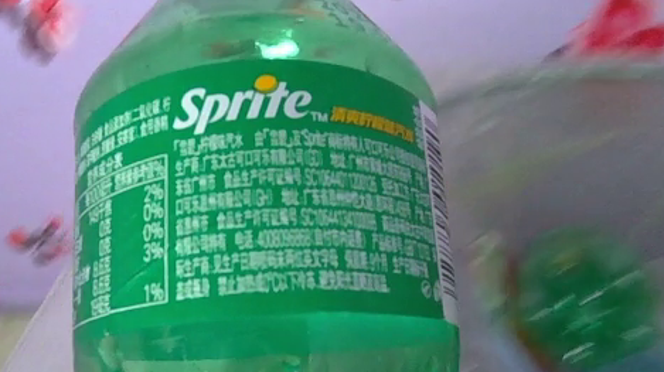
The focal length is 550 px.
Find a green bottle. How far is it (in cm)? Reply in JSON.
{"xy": [265, 343], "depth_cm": 6.3}
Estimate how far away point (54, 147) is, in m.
0.585
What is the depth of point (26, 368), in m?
0.548
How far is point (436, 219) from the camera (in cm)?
8.2
